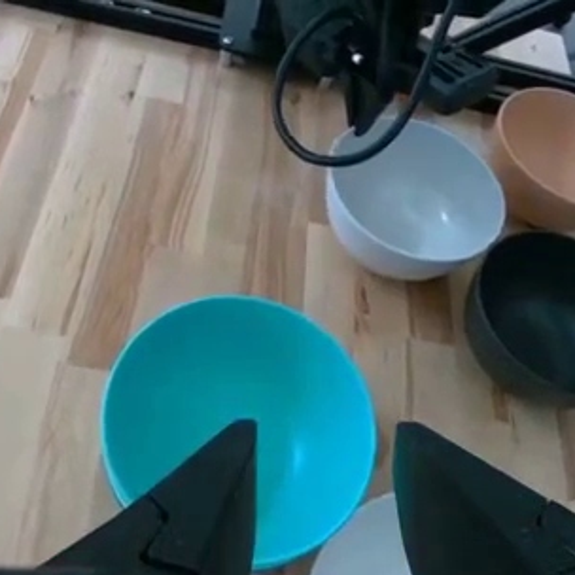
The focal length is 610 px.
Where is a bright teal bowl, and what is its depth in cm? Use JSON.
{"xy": [231, 360], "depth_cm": 38.5}
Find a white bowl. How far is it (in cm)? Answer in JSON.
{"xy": [417, 209], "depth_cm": 55.7}
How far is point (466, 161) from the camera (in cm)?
53.7
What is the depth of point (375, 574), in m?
0.395
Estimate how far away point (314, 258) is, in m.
0.534
